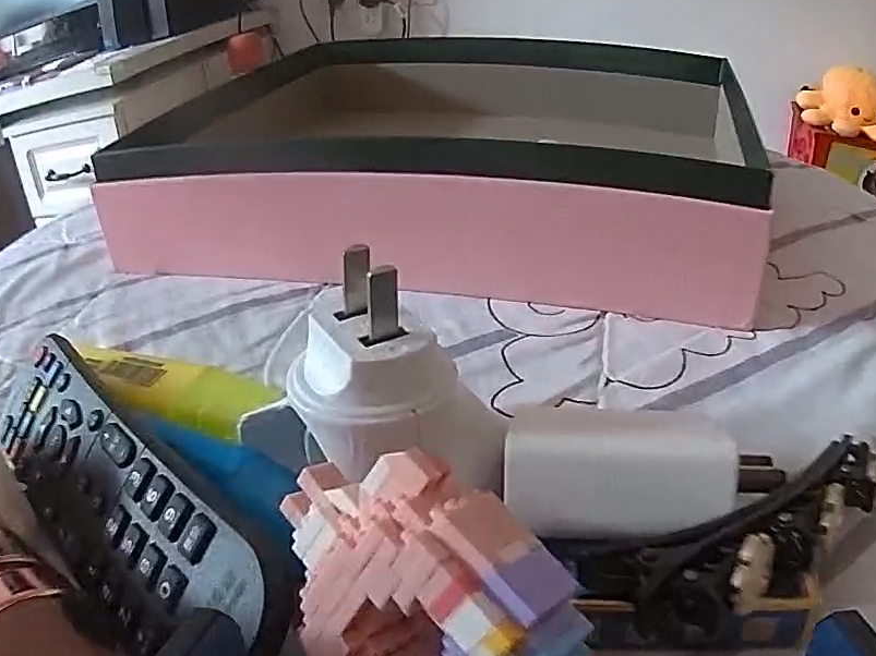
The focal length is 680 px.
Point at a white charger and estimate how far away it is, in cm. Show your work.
Location: (622, 472)
Opposite edges: (503, 470), (739, 470)
Apparent span = 739 − 503 = 236 px
Real span ≈ 4.9 cm
Depth = focal length × real span ÷ apparent span = 680 × 4.9 ÷ 236 = 14.1 cm
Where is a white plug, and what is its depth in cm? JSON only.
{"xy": [371, 379], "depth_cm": 13.0}
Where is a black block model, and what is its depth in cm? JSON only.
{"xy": [736, 565], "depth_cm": 12.4}
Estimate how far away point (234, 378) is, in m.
0.182
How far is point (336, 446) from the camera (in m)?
0.134
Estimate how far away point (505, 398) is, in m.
0.198
